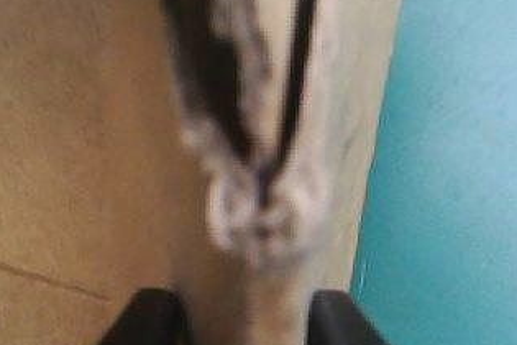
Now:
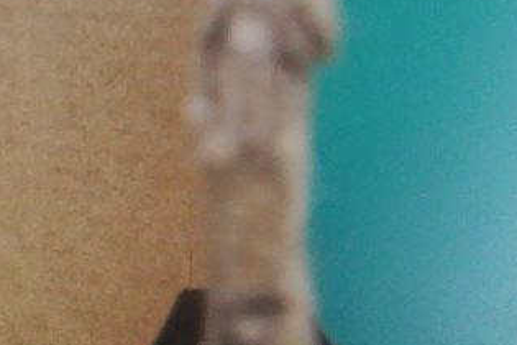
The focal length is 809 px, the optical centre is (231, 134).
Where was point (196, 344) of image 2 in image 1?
on the gripper
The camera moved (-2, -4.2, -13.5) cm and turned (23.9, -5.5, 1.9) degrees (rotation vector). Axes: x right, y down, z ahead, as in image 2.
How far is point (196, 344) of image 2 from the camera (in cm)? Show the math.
In image 1: it moves with the camera, so can't triangulate
Depth by eye ≈ 9.9 cm
